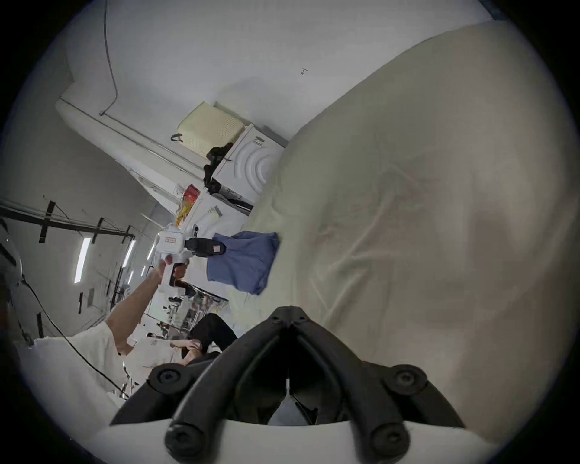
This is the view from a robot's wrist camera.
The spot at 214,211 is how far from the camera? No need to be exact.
1.02 m

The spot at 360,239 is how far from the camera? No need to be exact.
0.21 m

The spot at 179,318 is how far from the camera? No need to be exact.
2.91 m

